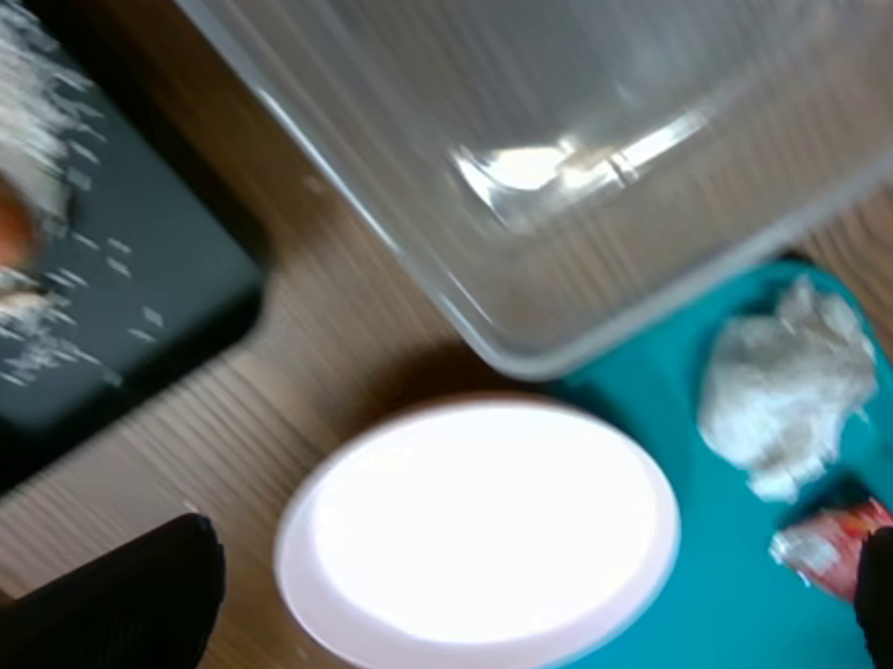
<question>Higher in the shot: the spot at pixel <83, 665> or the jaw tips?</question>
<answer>the jaw tips</answer>
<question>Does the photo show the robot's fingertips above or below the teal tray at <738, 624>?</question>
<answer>above</answer>
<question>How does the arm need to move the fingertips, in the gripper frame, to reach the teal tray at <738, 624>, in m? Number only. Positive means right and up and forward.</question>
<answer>(0.12, -0.27, 0.20)</answer>
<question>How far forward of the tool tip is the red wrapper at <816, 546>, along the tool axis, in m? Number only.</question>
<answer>0.20</answer>
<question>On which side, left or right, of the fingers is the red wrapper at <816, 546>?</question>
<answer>right</answer>
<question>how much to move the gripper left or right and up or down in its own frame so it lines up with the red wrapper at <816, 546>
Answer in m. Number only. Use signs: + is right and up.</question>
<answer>(0.15, -0.20)</answer>
